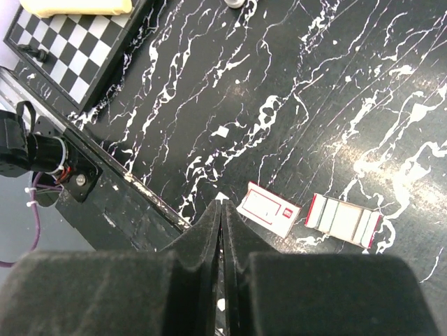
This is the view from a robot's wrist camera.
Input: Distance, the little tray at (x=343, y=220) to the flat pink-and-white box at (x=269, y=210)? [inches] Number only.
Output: 3.2
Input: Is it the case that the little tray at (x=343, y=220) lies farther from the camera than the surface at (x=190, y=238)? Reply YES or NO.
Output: YES
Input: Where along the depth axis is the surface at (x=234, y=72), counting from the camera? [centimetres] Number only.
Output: 37.0
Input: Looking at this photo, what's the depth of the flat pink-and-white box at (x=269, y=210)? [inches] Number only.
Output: 12.6
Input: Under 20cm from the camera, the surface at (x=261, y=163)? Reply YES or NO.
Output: NO
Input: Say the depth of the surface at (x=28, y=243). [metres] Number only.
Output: 0.503
